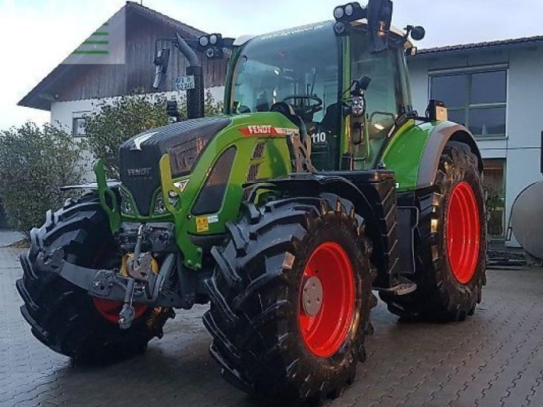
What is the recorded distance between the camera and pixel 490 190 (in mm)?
14583

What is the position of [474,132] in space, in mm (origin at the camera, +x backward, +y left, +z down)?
(-15469, -4719, -1660)

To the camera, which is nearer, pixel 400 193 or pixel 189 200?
pixel 189 200

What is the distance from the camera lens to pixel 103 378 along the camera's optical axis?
4602 millimetres

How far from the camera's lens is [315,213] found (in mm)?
3911

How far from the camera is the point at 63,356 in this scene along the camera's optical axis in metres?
5.20

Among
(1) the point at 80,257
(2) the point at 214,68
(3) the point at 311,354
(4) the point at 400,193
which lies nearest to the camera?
(3) the point at 311,354

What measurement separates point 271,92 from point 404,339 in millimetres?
2374

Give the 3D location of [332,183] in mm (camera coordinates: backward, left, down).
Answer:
(-4381, -403, -134)

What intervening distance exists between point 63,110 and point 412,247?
65.7 feet

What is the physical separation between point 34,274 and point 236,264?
1.64m

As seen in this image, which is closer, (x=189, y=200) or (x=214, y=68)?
(x=189, y=200)

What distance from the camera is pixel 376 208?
4743 millimetres

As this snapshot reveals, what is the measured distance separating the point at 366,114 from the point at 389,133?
406 millimetres

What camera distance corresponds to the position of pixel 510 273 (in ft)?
36.0

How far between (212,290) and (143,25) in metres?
19.5

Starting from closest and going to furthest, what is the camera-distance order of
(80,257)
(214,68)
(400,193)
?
(80,257) < (400,193) < (214,68)

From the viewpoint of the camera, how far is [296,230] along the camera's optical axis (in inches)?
148

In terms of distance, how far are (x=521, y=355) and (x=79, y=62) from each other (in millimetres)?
20620

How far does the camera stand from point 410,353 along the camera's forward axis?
204 inches

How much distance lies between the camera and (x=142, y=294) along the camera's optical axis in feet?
13.1

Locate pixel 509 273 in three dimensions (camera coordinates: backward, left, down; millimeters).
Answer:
(-10970, -3903, 1148)

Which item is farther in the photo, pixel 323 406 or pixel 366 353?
pixel 366 353
